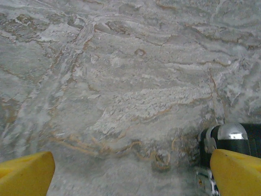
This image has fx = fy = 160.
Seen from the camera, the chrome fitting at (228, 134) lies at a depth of 13 cm.
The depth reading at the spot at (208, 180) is 14 cm.
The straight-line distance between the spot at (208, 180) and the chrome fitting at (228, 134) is 4 cm.
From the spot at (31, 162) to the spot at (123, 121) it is 12 cm.
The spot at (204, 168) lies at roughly 15 cm from the camera.
